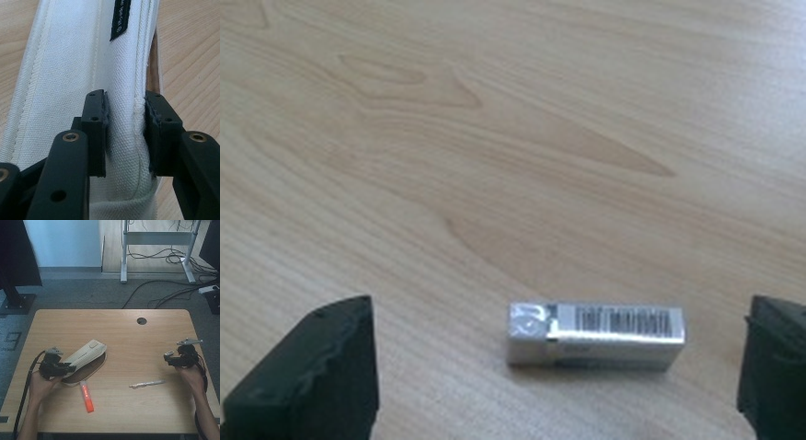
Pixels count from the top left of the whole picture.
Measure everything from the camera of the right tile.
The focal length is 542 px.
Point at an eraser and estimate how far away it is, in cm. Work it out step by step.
Location: (593, 334)
Endpoints: (509, 334), (685, 339)
Apparent size = √((685 − 509)² + (339 − 334)²) = 176 px
True size ≈ 4.3 cm
Distance = focal length × true size / apparent size = 542 × 4.3 / 176 = 13.2 cm
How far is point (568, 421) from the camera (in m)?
0.138
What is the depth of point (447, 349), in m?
0.148
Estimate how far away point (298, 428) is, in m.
0.067
